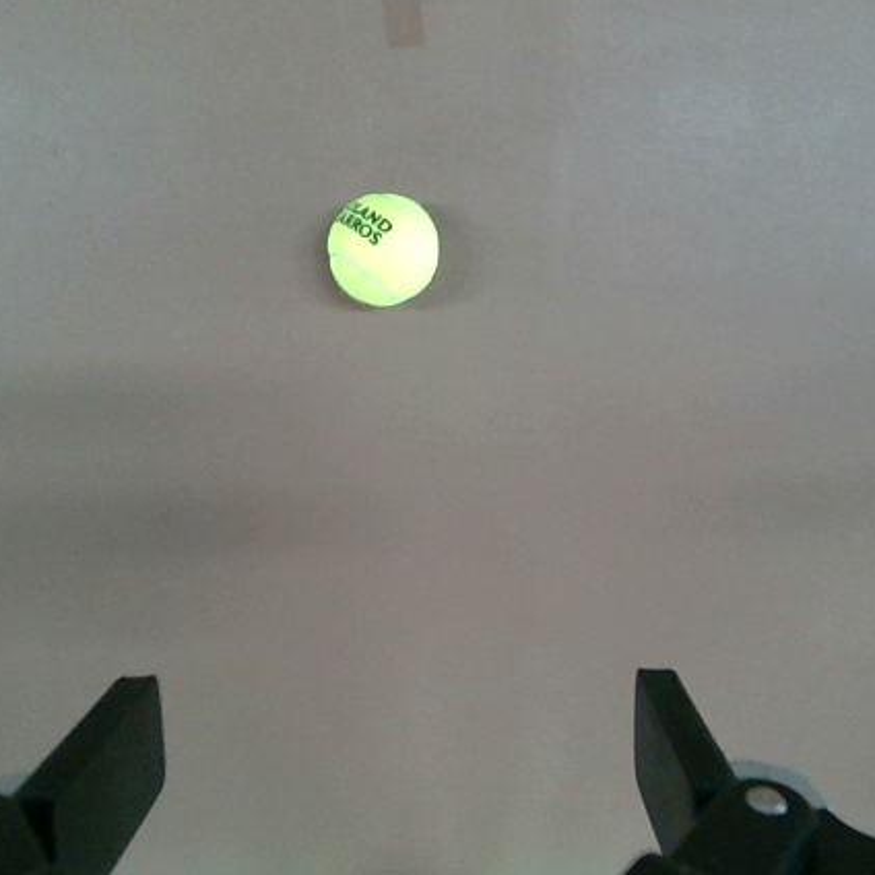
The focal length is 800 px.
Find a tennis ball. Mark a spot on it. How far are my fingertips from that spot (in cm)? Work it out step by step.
Where the fingertips would meet: pixel (404, 691), depth ≈ 16.4 cm
Tennis ball: pixel (380, 236), depth ≈ 48.4 cm
Ahead = object depth - fingertip depth = 48.4 - 16.4 = 32.0 cm
Right of the fingertips ≈ -3.4 cm
Down from the fingertips ≈ -15.4 cm
Distance = sqrt(ahead^2 + right^2 + down^2) = sqrt(32.0^2 + (-3.4)^2 + (-15.4)^2) = 35.7 cm
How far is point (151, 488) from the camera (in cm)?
54.5
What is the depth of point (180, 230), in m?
0.51
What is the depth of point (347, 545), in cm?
56.1
